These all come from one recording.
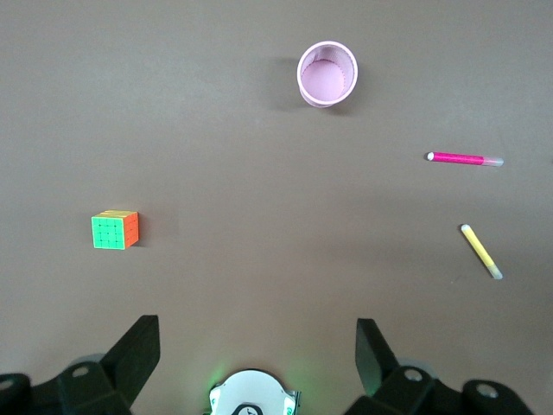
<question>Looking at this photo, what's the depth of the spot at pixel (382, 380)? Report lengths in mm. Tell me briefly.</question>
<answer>Approximately 114 millimetres.</answer>
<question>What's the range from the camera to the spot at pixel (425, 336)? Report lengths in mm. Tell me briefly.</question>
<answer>About 684 millimetres.</answer>
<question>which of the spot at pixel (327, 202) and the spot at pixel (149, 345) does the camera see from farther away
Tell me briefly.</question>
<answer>It's the spot at pixel (327, 202).</answer>
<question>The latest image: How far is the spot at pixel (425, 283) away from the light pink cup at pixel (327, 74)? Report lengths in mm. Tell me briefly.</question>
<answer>They're about 440 millimetres apart.</answer>
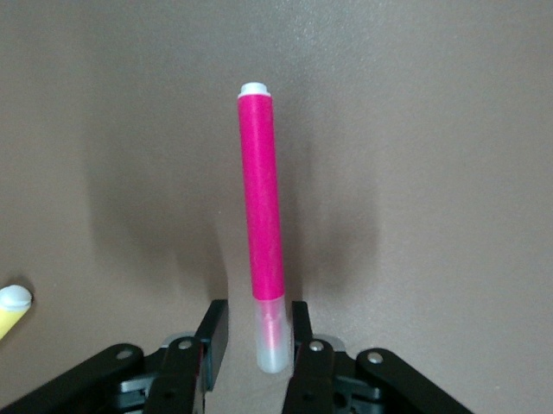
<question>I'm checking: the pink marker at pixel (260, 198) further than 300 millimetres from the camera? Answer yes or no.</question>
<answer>No</answer>
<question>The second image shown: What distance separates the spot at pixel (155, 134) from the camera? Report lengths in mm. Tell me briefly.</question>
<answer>The camera is 158 millimetres from the spot at pixel (155, 134).</answer>
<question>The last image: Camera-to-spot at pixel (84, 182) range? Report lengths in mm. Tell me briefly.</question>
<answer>It's about 162 millimetres away.</answer>
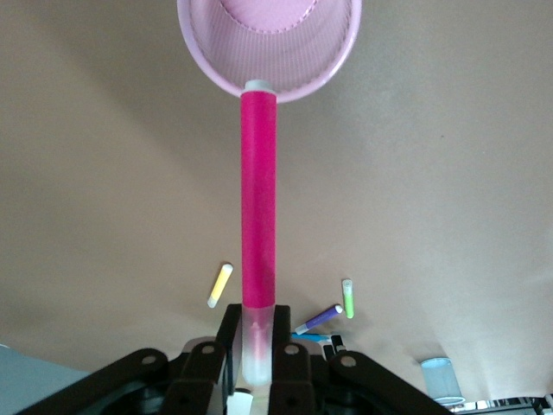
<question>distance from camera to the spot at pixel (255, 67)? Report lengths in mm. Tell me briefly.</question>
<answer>The camera is 212 millimetres from the spot at pixel (255, 67).</answer>
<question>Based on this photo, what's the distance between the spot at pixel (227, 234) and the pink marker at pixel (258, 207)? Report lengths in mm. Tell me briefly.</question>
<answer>It comes to 318 millimetres.</answer>
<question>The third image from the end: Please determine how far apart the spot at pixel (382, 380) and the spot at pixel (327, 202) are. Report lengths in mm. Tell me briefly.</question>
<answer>I'd say 530 millimetres.</answer>
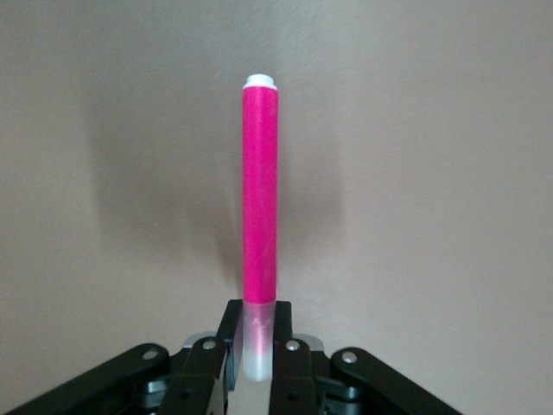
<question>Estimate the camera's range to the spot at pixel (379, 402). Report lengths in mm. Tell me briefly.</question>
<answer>That's 93 millimetres.</answer>
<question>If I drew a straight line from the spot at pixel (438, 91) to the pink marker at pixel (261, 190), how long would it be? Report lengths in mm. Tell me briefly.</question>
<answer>Close to 116 millimetres.</answer>
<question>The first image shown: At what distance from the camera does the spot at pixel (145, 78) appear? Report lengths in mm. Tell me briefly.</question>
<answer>The depth is 601 millimetres.</answer>
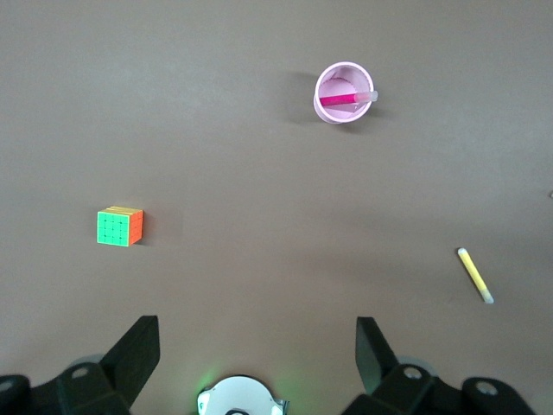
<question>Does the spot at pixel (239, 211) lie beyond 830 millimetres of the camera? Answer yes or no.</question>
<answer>No</answer>
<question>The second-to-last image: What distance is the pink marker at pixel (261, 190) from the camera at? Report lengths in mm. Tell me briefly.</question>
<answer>It's roughly 137 millimetres from the lens.</answer>
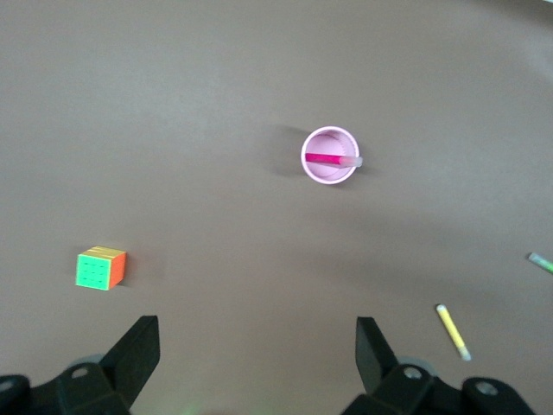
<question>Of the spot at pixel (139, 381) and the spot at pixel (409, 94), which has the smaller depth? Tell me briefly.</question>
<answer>The spot at pixel (139, 381) is closer.</answer>
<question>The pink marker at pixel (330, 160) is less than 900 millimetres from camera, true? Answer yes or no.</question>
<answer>Yes</answer>
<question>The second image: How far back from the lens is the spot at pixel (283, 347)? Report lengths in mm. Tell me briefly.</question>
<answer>It's about 160 millimetres away.</answer>
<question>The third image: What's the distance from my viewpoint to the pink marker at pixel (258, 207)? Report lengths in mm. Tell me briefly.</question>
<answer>About 140 millimetres from the camera.</answer>
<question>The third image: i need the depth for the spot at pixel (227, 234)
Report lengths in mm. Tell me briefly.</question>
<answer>Somewhere near 451 millimetres.</answer>
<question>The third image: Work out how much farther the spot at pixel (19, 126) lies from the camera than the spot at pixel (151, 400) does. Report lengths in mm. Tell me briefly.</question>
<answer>Close to 204 millimetres.</answer>
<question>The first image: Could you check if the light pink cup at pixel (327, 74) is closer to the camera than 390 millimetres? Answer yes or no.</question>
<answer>No</answer>
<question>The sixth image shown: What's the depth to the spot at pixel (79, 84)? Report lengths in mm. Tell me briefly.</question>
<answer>Maybe 609 millimetres.</answer>
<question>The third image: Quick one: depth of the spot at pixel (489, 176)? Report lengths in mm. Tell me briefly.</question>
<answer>Looks like 386 millimetres.</answer>
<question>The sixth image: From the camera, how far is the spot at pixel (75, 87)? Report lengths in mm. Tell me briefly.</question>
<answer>The camera is 610 millimetres from the spot at pixel (75, 87).</answer>
